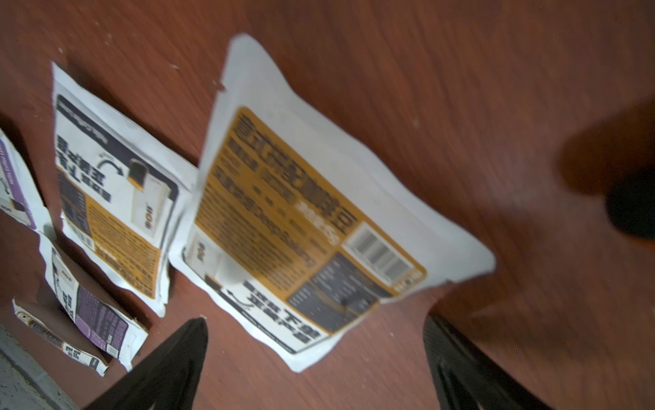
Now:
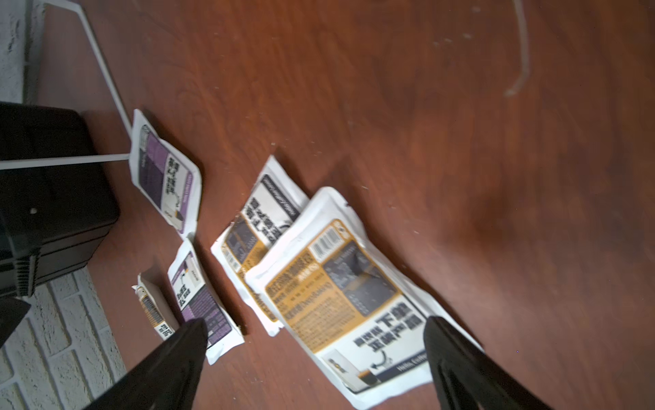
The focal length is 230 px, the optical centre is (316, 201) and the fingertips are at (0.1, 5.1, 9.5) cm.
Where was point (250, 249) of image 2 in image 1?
[85, 213]
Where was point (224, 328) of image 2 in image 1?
[120, 327]
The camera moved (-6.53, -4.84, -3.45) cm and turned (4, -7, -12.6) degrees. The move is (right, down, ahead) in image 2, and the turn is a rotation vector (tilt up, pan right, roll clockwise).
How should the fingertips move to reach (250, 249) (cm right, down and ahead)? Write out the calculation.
In image 1: (85, 213)
Lens distortion: small
With the camera's turn undone = (85, 213) rotated by (-4, 7, 12.6) degrees = (136, 184)
Shift in x = 136 − 250 = -114 px
Pixels from centre = 136 − 316 = -180 px
Depth = (focal length × move right − pixels from centre × move ahead) ÷ shift = (230 × (-6.53) − (-180) × (-3.45)) ÷ (-114) = (-1501.9 − 621) ÷ (-114) = -2122.9 ÷ (-114) = 18.6 cm
Right of the camera ≈ -5.4 cm
Down from the camera ≈ 3.7 cm
From the fingertips = (right, down, depth) − fingertips = (-5.4, 3.7, 18.6) − (0.1, 5.1, 9.5) = (-5.5, -1.4, 9.1) cm
Between the fingers? no
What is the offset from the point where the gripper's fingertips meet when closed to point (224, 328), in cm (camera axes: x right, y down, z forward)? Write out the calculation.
In image 1: (120, 327)
Lens distortion: small
With the camera's turn undone = (120, 327) rotated by (-4, 7, 12.6) degrees = (137, 294)
Shift in x = 137 − 224 = -87 px
Pixels from centre = 137 − 316 = -179 px
Depth = (focal length × move right − pixels from centre × move ahead) ÷ shift = (230 × (-6.53) − (-179) × (-3.45)) ÷ (-87) = (-1501.9 − 617.55) ÷ (-87) = -2119.45 ÷ (-87) = 24.4 cm
Right of the camera ≈ -9.7 cm
Down from the camera ≈ 12.6 cm
From the fingertips = (right, down, depth) − fingertips = (-9.7, 12.6, 24.4) − (0.1, 5.1, 9.5) = (-9.8, 7.5, 14.9) cm
Between the fingers? no
